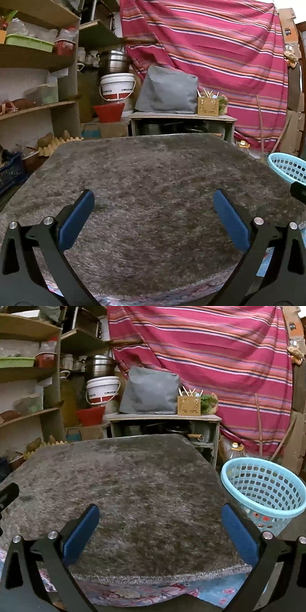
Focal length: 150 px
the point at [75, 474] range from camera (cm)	37.6
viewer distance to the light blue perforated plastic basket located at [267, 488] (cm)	36.7
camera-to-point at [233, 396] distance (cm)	114.0
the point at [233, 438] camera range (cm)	128.3
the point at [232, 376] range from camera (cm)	104.9
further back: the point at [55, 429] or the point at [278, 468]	point at [55, 429]
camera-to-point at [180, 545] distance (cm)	17.4
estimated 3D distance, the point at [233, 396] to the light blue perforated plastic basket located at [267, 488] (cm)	108.4
